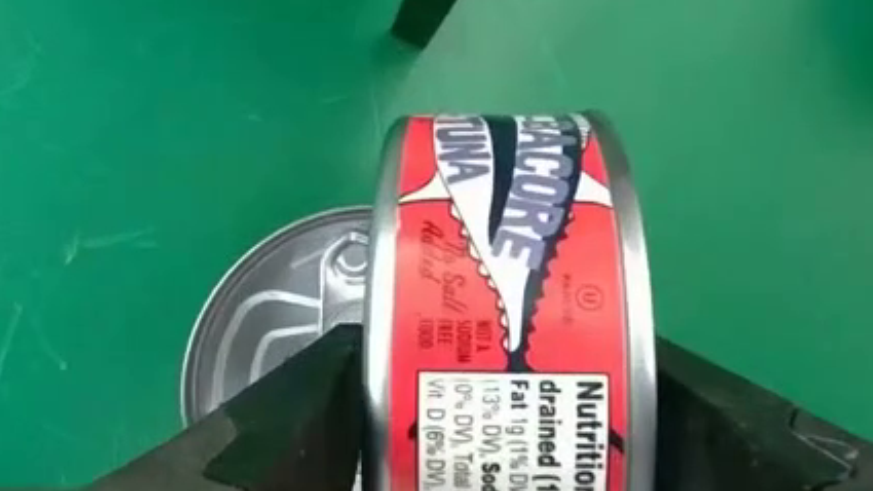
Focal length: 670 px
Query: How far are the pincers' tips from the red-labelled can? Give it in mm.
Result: Roughly 34mm.
